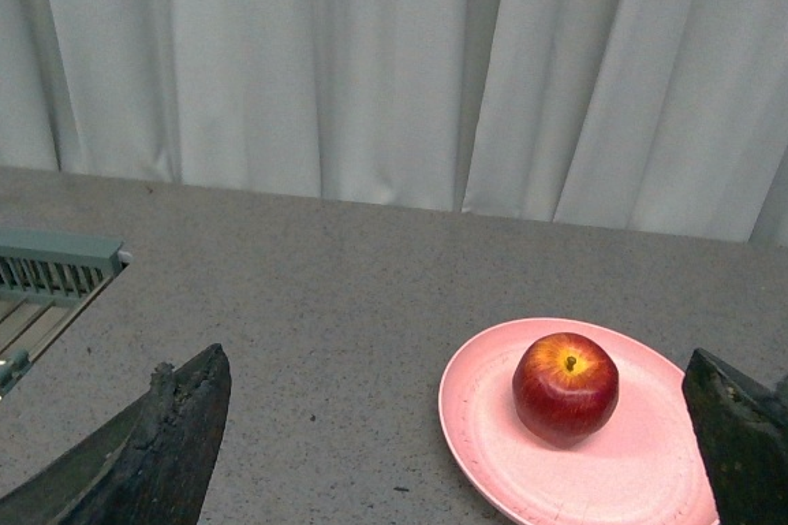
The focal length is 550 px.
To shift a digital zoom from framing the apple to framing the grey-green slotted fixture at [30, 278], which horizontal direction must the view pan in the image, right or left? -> Left.
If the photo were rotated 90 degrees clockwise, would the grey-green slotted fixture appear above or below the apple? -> Above.
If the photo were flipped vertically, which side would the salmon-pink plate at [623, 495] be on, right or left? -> Right.
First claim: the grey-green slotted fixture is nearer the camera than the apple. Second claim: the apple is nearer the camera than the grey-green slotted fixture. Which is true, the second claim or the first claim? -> The second claim.
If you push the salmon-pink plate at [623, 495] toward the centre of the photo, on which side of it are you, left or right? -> Right.
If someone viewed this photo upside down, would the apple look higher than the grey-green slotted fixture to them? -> Yes.
